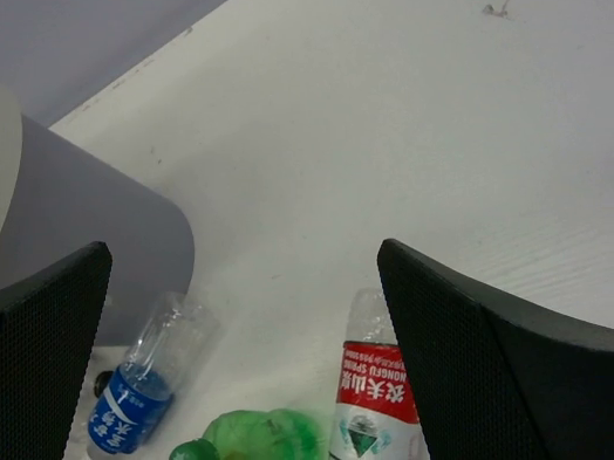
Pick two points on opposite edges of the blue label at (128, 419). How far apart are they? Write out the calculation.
Real size ≈ 6.1 cm
Edge pixels: (98, 402), (150, 431)
Size in pixels = √((150 − 98)² + (431 − 402)²) = 60 px
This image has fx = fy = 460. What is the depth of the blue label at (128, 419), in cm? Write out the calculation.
Depth = focal length × real size ÷ size in pixels = 460 × 6.1 ÷ 60 = 46.8 cm
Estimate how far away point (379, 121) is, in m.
0.475
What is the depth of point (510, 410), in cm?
7.5
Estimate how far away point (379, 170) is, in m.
0.457
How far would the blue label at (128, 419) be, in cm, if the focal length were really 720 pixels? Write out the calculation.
Depth = focal length × real size ÷ size in pixels = 720 × 6.1 ÷ 60 = 73.2 cm
